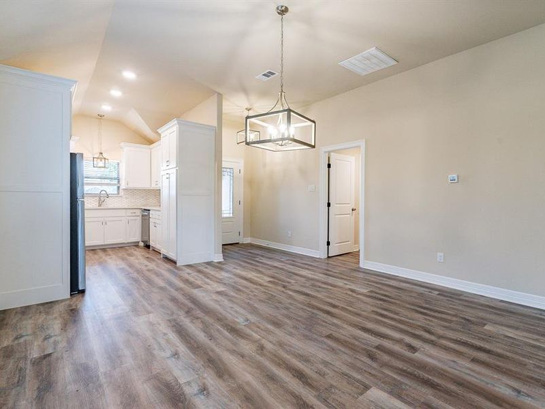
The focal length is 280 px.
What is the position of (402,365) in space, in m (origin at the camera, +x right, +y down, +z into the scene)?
(0.93, 1.16, 1.96)

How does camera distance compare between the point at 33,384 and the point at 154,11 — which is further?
the point at 154,11

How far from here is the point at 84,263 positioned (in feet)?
11.8

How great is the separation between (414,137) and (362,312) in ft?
8.93

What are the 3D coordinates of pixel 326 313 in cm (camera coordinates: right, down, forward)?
(57, 114, 288)

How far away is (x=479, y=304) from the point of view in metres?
3.09

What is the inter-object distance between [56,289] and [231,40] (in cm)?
360

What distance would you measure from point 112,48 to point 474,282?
5.70 m

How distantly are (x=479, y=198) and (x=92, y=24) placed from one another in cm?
503

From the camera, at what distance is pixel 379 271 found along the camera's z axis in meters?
4.50

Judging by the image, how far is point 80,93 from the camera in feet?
18.4

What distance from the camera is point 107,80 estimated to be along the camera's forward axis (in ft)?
16.3

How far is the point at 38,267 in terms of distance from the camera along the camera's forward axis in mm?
3221

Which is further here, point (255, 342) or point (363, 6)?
point (363, 6)

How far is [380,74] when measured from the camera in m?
4.28

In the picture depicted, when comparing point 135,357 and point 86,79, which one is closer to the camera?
point 135,357

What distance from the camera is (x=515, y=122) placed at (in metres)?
3.15

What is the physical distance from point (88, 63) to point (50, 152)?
6.01 feet

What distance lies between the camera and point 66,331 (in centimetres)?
255

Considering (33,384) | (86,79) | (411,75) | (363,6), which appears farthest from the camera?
(86,79)

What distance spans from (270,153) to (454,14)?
4.44 metres

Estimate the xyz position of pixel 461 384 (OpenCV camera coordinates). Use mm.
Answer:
(1229, 1165, 1758)

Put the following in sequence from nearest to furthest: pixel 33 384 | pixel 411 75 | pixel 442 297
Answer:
pixel 33 384 < pixel 442 297 < pixel 411 75
